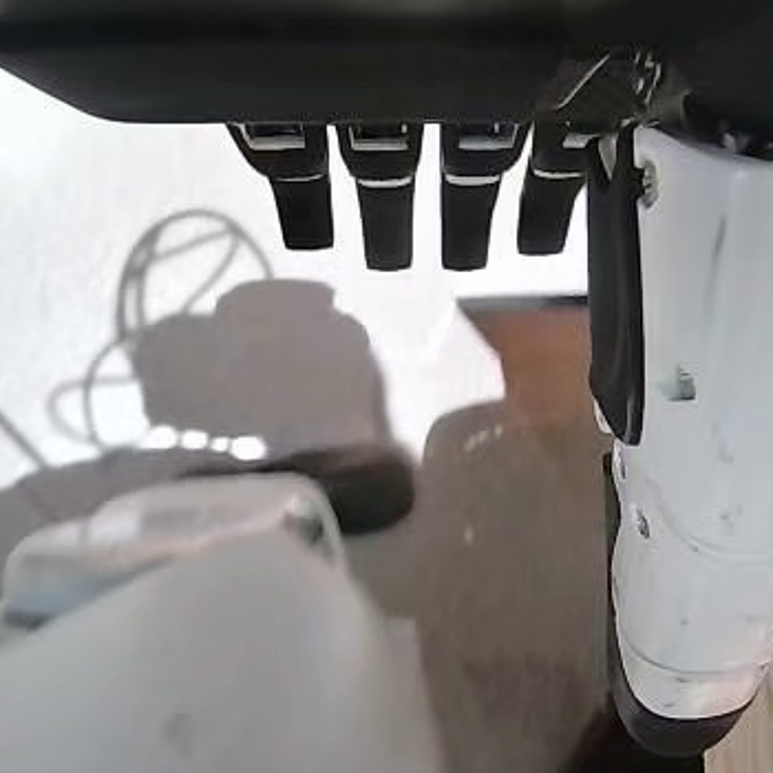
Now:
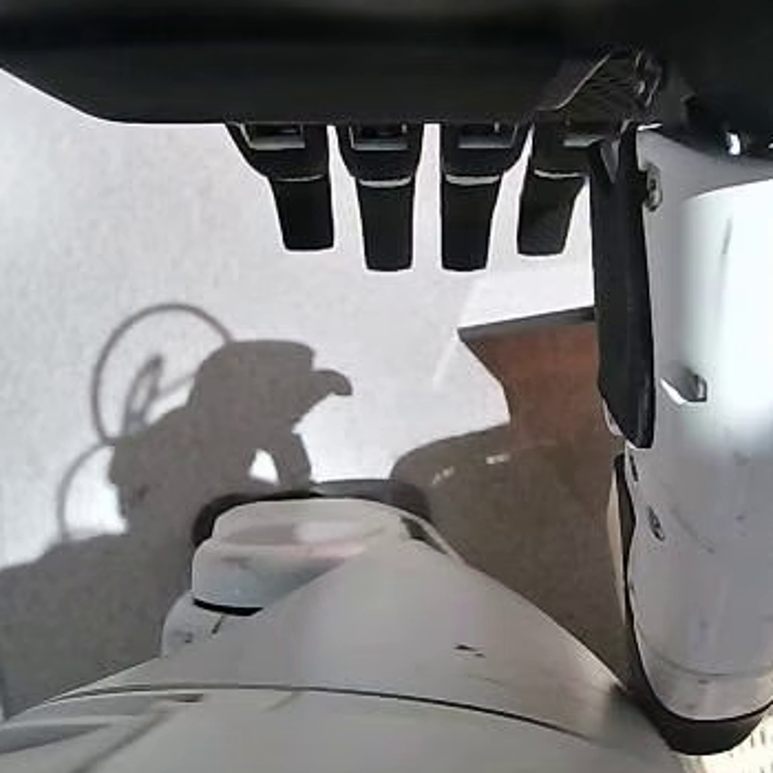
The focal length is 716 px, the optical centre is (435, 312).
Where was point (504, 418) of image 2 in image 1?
[499, 393]
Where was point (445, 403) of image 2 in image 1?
[438, 376]
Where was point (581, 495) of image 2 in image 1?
[573, 478]
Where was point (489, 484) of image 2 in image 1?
[478, 462]
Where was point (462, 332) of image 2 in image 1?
[462, 302]
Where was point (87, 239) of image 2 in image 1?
[60, 187]
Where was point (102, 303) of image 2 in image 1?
[75, 257]
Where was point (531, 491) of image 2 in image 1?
[523, 473]
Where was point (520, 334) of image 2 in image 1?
[520, 308]
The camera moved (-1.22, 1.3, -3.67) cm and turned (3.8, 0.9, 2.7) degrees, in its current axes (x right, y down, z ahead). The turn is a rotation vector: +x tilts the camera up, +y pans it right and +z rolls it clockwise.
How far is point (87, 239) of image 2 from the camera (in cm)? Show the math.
Same point in image 1: (60, 187)
Lens distortion: small
Without the rotation = (60, 187) rotated by (-3.8, -0.9, -2.7) degrees = (44, 253)
Parallax in x = 44 − 87 = -43 px
Pixels from centre = 44 − 435 = -391 px
Depth = (focal length × move right − pixels from centre × move ahead) / parallax = (716 × (-1.22) − (-391) × (-3.67)) / (-43) = (-873.52 − 1434.97) / (-43) = -2308.49 / (-43) = 53.7 cm
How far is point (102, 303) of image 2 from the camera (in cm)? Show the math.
Same point in image 1: (75, 257)
Lens distortion: small
Without the rotation = (75, 257) rotated by (-3.8, -0.9, -2.7) degrees = (60, 322)
Parallax in x = 60 − 102 = -42 px
Pixels from centre = 60 − 435 = -375 px
Depth = (focal length × move right − pixels from centre × move ahead) / parallax = (716 × (-1.22) − (-375) × (-3.67)) / (-42) = (-873.52 − 1376.25) / (-42) = -2249.77 / (-42) = 53.6 cm
